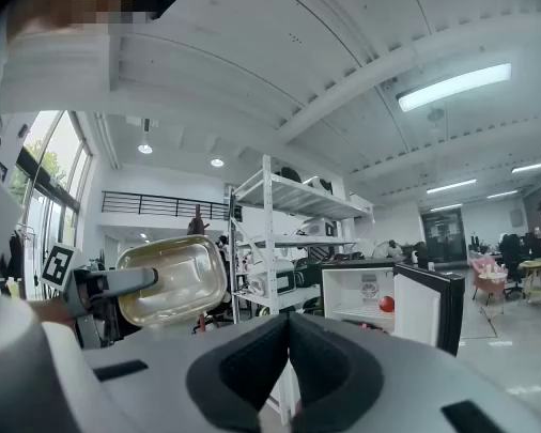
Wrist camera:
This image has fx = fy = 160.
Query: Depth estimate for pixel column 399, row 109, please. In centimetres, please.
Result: It's roughly 144.5 cm from the lens.
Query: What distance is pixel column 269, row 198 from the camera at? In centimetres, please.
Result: About 104.6 cm from the camera.
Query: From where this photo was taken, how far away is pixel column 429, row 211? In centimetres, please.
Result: Depth: 381.9 cm.
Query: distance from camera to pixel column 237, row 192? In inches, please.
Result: Pixel column 237, row 192 sits about 58.0 in away.
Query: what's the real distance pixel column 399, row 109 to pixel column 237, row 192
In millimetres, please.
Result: About 2143 mm.
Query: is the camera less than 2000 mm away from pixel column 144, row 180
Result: No.
